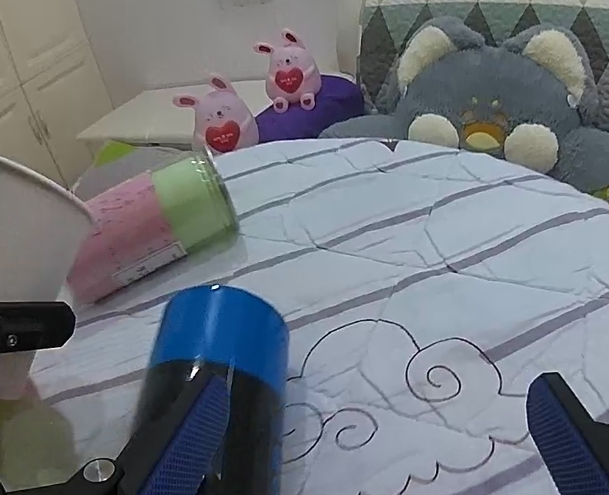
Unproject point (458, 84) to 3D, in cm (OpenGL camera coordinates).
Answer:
(26.3, 29.1, -73.3)

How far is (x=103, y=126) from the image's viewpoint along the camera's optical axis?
4.959ft

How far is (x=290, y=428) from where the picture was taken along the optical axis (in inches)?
7.89

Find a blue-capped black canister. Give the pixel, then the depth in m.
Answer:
(251, 447), 0.151 m

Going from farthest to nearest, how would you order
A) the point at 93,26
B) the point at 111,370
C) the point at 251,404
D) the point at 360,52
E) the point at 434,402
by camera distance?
1. the point at 93,26
2. the point at 360,52
3. the point at 111,370
4. the point at 434,402
5. the point at 251,404

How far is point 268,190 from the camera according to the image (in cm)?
36.7

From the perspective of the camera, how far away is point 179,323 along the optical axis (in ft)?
0.614

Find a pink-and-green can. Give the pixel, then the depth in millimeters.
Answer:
[157,226], 289 millimeters

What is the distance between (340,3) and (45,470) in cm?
122.4

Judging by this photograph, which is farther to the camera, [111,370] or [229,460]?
[111,370]

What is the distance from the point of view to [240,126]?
0.711 m

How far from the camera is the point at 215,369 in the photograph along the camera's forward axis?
166 millimetres

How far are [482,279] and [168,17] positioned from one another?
1.591m

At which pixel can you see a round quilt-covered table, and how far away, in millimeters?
(457,271), 251 millimeters

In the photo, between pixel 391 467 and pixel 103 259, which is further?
pixel 103 259

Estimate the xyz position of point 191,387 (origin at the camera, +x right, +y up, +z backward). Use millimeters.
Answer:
(-29, -34, -106)

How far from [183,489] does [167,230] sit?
22.5cm

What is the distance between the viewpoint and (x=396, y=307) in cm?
24.1

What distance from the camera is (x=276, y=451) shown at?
0.163 m

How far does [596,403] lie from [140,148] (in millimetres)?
1310
